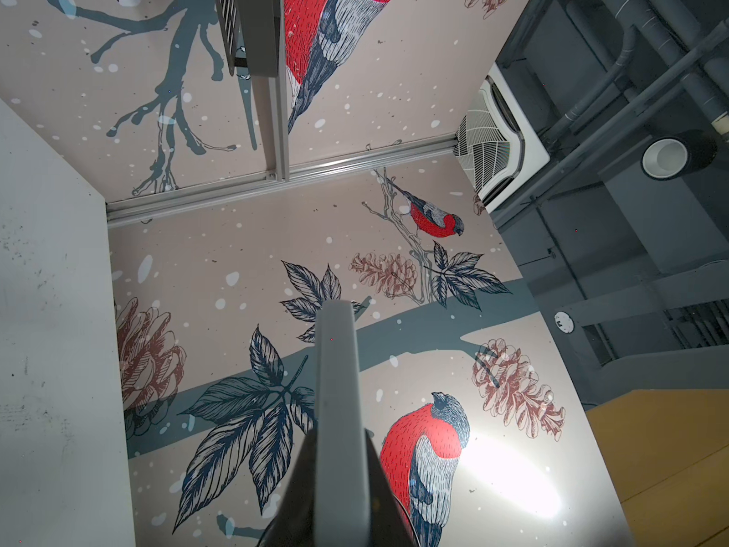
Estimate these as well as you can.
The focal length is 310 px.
depth of the spot at pixel (69, 98)
Measure in centimetres. Spell it out.
Answer: forty-five centimetres
How much distance separates the camera from the spot at pixel (285, 413), in centimetres? Spell it out.
Answer: sixty-four centimetres
Please determine how far apart the spot at pixel (285, 413) and the spot at pixel (188, 317) are. Measure in centimetres. Spell it out.
Answer: twenty-nine centimetres
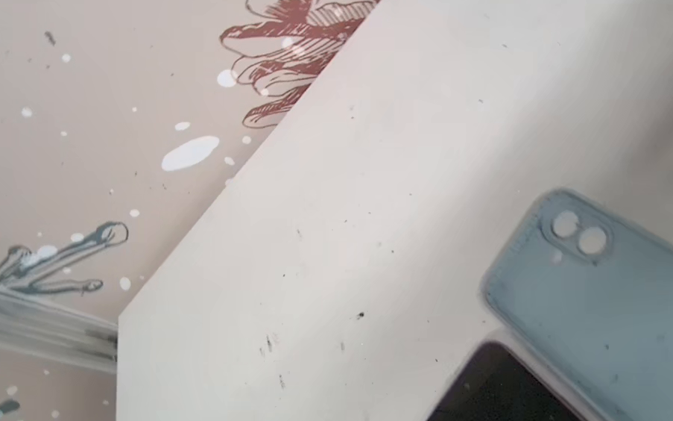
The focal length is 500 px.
depth of the spot at pixel (516, 286)
Measure in centimetres. Spell it out.
Answer: twenty-seven centimetres
How much distance separates the camera from the spot at pixel (484, 289), in centimetres? Spell it out.
Answer: twenty-nine centimetres
Please determine how far apart the spot at pixel (611, 66) and the spot at pixel (276, 86) are. Measure in centimetres. Spell it out.
Answer: thirty-four centimetres
